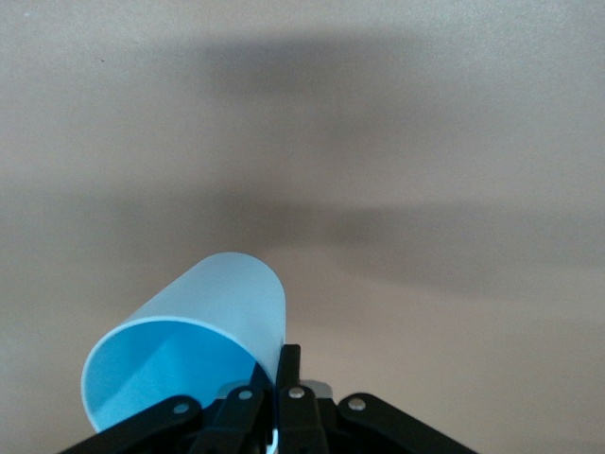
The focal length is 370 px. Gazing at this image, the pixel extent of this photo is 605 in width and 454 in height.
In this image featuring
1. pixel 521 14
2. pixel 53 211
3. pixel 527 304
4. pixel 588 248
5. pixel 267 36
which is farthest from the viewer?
pixel 53 211

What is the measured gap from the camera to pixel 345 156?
0.823 feet

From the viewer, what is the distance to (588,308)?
0.874ft

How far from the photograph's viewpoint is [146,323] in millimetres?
176

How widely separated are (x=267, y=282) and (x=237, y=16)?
0.163 metres

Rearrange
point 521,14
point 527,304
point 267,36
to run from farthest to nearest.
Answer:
point 527,304, point 267,36, point 521,14

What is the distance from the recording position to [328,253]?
287mm

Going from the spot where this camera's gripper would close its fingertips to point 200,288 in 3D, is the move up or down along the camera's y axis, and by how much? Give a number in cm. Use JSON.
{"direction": "up", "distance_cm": 3.5}

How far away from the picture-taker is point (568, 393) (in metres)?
0.304

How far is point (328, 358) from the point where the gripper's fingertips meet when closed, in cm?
19.0

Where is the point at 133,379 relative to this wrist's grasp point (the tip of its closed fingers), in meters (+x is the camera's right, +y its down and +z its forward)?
(-0.068, 0.009, 0.002)

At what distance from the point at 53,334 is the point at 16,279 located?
0.244 ft

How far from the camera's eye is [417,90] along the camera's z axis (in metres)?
0.223

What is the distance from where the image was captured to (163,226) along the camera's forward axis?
1.010 ft

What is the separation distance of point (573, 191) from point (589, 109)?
0.167 feet

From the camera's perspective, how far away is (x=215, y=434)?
9.0cm

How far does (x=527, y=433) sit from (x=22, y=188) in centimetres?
50.5

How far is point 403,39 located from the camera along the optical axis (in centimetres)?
21.1

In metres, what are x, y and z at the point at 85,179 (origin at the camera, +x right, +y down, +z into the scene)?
(-0.181, -0.041, 0.299)

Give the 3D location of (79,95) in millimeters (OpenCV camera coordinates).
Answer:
(-165, -98, 266)

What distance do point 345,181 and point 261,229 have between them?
79mm

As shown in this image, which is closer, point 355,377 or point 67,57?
point 67,57

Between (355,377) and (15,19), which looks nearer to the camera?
(15,19)

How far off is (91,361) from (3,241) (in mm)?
299

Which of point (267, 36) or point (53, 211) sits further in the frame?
point (53, 211)

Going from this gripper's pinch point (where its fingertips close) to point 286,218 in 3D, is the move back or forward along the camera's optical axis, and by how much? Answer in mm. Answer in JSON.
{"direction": "forward", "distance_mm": 119}

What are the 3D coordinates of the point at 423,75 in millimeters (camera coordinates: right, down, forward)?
(71, -92, 218)
